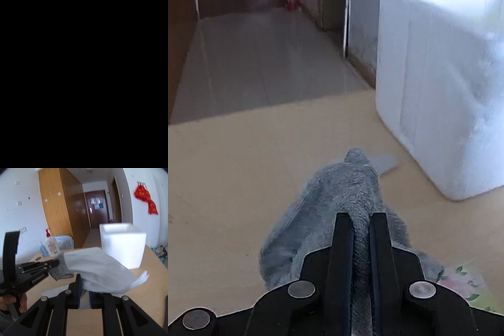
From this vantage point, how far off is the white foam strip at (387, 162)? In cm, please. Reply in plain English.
The white foam strip at (387, 162) sits about 35.2 centimeters away.
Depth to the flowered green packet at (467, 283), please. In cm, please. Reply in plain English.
23.2 centimeters or so.
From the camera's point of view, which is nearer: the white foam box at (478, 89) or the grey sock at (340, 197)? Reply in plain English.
I'd say the grey sock.
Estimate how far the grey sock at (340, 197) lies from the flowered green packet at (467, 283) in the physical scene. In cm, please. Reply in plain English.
15.6 centimeters
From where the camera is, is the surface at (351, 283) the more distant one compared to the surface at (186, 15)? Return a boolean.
False
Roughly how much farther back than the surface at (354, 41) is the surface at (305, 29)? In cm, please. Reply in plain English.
The surface at (305, 29) sits 77.6 centimeters further back.
